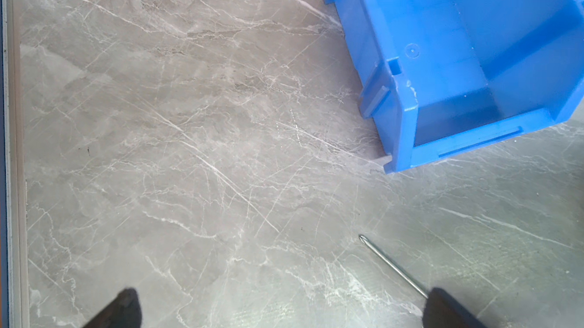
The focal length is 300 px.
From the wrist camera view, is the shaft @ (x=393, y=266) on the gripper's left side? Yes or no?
no
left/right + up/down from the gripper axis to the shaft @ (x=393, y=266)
right by 11.0 cm, then down by 15.0 cm
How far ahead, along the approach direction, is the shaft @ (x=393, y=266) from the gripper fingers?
around 14.6 cm
